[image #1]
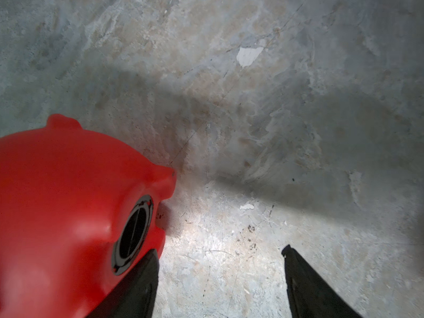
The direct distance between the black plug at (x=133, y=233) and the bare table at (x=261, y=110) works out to 12.1 centimetres.
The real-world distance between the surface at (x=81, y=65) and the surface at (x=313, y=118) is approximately 21.1 centimetres.
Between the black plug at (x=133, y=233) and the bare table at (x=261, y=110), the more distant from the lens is the bare table.
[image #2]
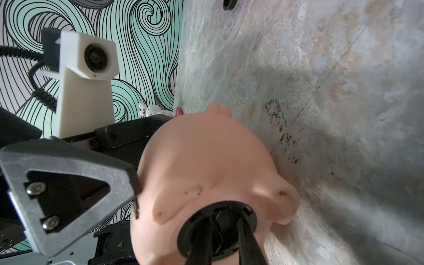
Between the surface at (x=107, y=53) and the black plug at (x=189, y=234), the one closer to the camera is the black plug at (x=189, y=234).
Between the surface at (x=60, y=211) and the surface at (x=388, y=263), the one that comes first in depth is the surface at (x=388, y=263).
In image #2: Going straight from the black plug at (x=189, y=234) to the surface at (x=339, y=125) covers 9.9 centimetres.
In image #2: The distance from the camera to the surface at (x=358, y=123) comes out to 8.2 centimetres.
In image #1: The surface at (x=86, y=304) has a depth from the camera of 8.4 centimetres.
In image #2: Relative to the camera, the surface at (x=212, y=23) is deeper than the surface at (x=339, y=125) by 19.3 centimetres.
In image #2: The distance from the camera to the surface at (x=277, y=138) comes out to 12.9 centimetres.
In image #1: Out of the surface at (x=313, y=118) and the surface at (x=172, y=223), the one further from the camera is the surface at (x=172, y=223).
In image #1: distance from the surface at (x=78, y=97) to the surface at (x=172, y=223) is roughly 14.3 centimetres
